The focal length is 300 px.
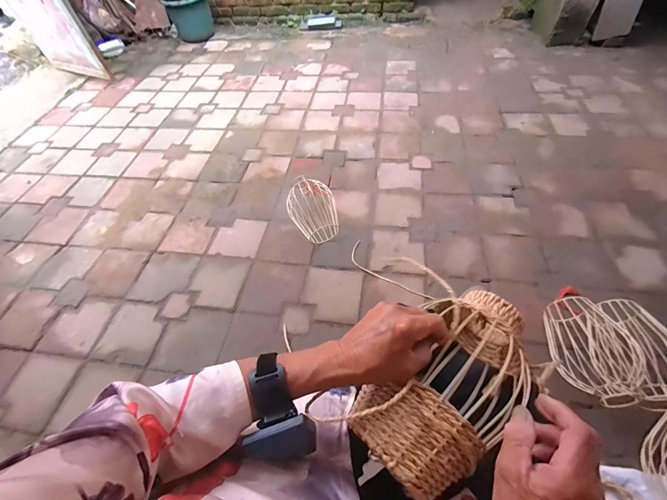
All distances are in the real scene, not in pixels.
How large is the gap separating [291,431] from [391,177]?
47.68 inches

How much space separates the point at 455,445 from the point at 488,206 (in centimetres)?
110.8

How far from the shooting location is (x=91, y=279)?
113.0cm

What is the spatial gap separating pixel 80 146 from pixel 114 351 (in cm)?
137.9

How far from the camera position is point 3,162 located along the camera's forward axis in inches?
65.12

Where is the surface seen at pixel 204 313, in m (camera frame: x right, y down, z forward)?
(-0.427, 0.210, 1.008)

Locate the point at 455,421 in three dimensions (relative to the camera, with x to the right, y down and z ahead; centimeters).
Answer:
(12.6, 17.8, 31.5)

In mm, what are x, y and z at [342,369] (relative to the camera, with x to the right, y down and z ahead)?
(9, 123, 314)

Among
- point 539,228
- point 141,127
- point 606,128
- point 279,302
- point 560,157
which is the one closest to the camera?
point 279,302

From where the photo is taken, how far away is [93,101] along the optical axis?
2016mm

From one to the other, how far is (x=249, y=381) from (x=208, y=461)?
87 millimetres

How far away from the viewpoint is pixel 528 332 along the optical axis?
92.4cm

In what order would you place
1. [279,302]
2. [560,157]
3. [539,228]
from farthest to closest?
1. [560,157]
2. [539,228]
3. [279,302]

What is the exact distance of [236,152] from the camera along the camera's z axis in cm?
153.3

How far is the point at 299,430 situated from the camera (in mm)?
296

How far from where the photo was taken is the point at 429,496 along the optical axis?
318 mm

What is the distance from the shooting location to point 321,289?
103.2cm

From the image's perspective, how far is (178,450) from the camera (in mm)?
278

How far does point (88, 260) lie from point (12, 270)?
1.018 ft

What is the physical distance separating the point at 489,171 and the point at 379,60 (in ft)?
4.089

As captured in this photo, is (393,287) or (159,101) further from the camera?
(159,101)

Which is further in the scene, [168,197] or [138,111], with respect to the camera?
[138,111]

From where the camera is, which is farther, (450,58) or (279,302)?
(450,58)
